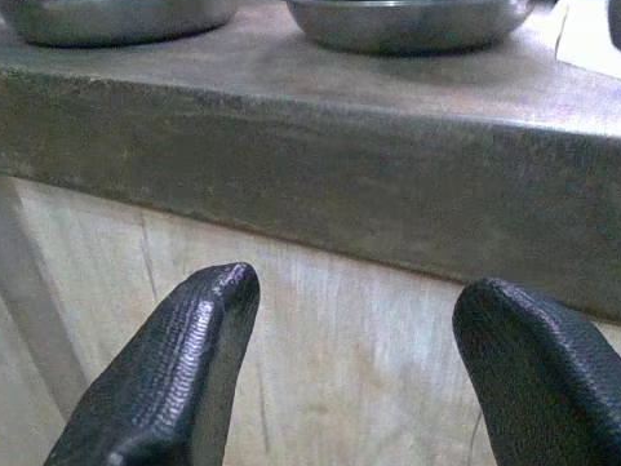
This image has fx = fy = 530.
**What margin of depth does pixel (335,26) have over pixel (497,239)? I need it in centimeters. Reply in plain English.**
Behind pixel (497,239), at a greater camera distance, sits pixel (335,26), by 5.2 centimetres.

**Depth-wise, which is further back, pixel (298,191) or pixel (545,110)? Reply in plain English.**
From the camera's viewpoint, the farther of pixel (298,191) and pixel (545,110) is pixel (298,191).

**Is pixel (72,191) out past 20 centimetres from the camera? Reply YES or NO.**
YES

**the depth at pixel (495,332)? I need it in centimeters. Reply in plain English.**
Pixel (495,332) lies at roughly 8.6 centimetres from the camera.

**Tell me if pixel (212,342) is beyond 10 centimetres from the camera. Reply YES or NO.**
NO

